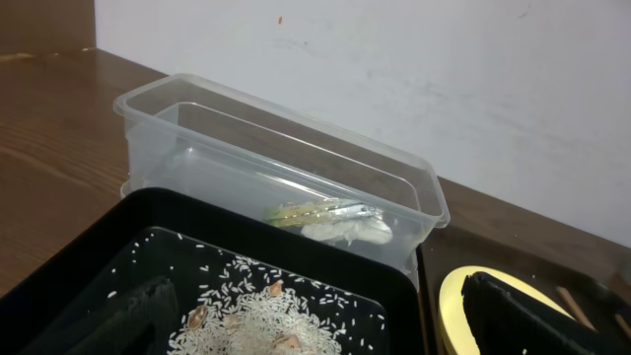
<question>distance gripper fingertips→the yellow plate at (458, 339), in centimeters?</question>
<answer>27.0 cm</answer>
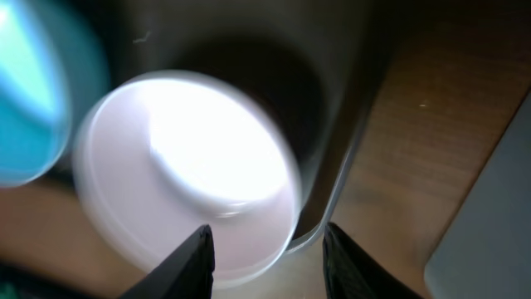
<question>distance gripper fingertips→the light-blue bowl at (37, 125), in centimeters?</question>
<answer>19.0 cm</answer>
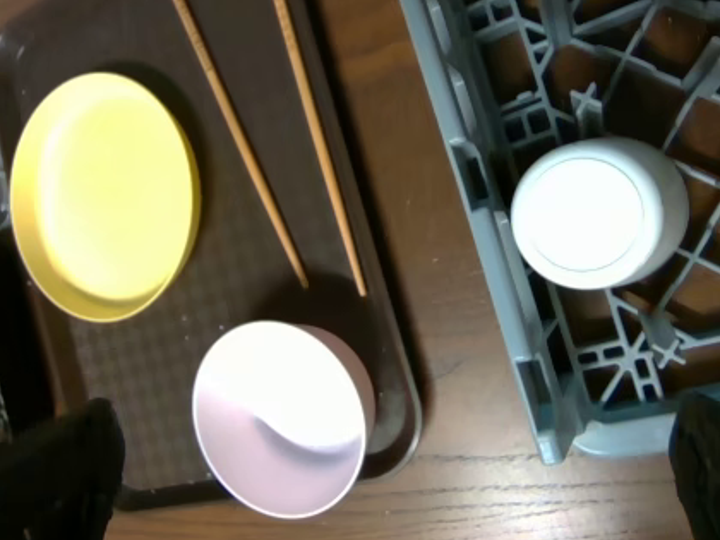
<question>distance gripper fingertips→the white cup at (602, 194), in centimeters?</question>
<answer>15.0 cm</answer>
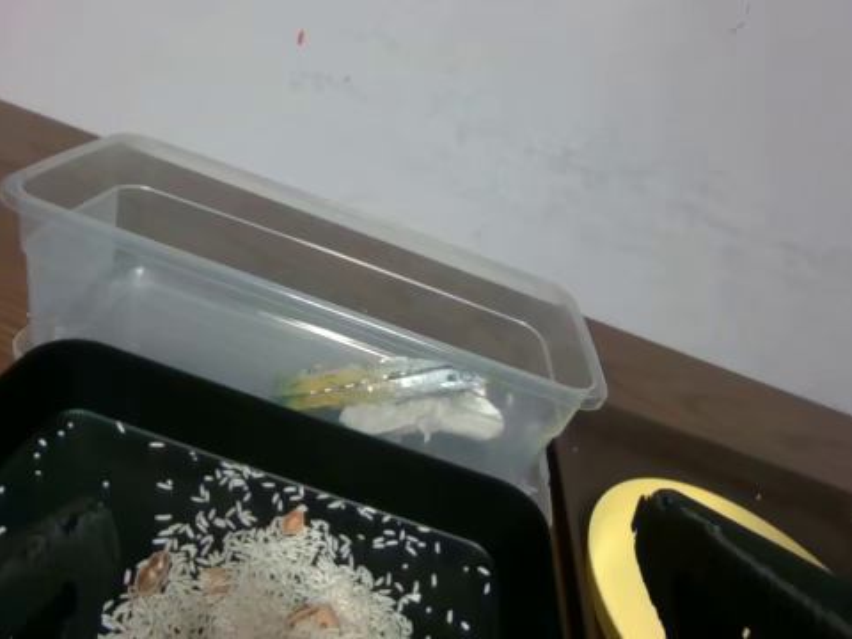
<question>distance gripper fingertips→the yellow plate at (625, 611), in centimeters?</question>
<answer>27.0 cm</answer>
